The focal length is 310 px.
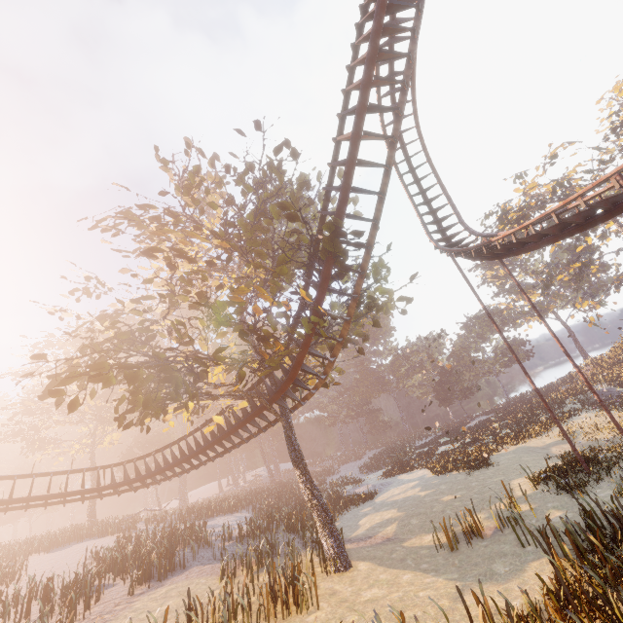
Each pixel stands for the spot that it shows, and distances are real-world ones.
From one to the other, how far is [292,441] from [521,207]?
3906 centimetres

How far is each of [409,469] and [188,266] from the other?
26.7m

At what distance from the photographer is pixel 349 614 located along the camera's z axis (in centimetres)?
868

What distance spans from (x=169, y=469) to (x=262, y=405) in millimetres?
10614

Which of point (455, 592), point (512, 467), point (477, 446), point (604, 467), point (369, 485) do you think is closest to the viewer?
point (455, 592)

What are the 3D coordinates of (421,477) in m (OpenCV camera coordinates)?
(8.67, 13.14, 24.66)

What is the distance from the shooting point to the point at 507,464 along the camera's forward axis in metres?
19.6

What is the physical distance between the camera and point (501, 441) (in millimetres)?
25547

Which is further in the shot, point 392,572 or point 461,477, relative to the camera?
point 461,477

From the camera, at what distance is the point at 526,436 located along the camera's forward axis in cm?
2384

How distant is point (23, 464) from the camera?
52.3 m

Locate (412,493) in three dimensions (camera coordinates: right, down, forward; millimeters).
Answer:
(6812, 12275, 21062)

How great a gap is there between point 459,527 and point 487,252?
12.1 meters

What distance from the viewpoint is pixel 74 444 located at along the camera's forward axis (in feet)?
134

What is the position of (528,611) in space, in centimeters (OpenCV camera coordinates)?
(451, 625, 648)

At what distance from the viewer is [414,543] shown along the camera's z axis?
13188 millimetres

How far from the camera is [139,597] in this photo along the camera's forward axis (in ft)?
40.4

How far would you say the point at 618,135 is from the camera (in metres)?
47.1

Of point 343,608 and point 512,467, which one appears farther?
point 512,467

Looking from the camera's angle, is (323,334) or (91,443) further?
(91,443)

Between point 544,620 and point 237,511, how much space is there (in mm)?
31927

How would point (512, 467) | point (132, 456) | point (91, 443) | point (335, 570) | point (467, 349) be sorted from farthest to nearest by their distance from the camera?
point (467, 349)
point (132, 456)
point (91, 443)
point (512, 467)
point (335, 570)

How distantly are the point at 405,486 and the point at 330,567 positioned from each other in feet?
45.4
